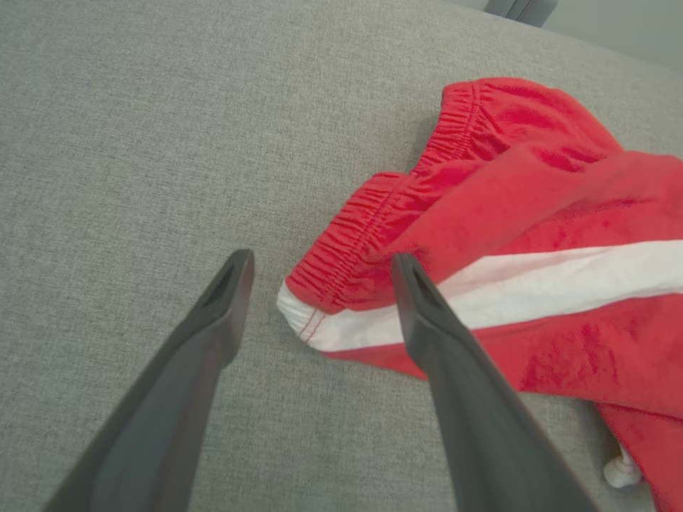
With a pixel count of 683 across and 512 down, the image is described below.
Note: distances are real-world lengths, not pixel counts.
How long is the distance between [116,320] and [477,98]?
0.209 meters

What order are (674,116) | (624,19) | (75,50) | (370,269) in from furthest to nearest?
(624,19), (674,116), (75,50), (370,269)

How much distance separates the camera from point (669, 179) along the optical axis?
166 mm

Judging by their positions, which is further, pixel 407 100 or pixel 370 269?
pixel 407 100

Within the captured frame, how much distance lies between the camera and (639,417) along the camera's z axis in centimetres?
15.8

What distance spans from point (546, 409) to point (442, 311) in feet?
0.444

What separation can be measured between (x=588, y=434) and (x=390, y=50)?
26.1 cm

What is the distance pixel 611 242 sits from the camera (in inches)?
6.15

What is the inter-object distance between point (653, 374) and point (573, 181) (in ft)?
0.301

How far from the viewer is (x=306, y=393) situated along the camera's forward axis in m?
0.158

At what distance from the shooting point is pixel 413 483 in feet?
0.516

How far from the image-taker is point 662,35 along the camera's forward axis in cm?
62.1

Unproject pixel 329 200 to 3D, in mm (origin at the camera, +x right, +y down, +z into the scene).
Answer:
(-7, -31, 190)

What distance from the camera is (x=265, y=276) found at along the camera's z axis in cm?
16.9

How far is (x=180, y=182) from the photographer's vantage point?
177 mm

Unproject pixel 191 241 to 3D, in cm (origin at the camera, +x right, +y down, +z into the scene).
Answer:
(-7.5, -0.7, 16.8)

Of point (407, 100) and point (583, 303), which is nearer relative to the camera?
point (583, 303)

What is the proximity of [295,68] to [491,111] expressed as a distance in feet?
0.405

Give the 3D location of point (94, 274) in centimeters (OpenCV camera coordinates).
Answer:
(-11.7, 0.9, 15.4)

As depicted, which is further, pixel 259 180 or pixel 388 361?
pixel 259 180

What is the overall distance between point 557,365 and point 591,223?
6.6 cm

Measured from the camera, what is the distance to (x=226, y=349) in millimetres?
80

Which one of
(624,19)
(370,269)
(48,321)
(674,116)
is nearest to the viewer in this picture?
(370,269)
